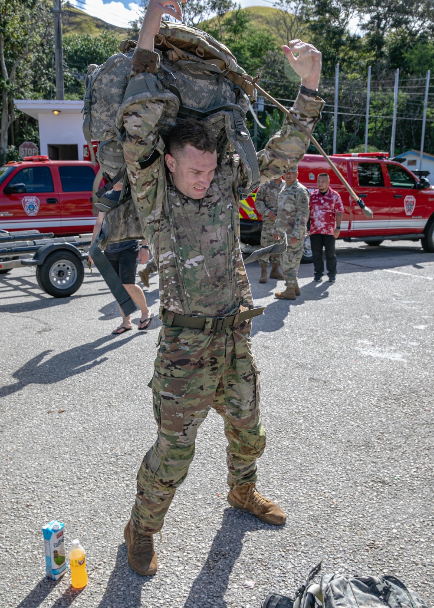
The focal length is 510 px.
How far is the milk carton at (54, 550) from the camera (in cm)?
243.2
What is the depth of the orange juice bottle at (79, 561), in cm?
239.8
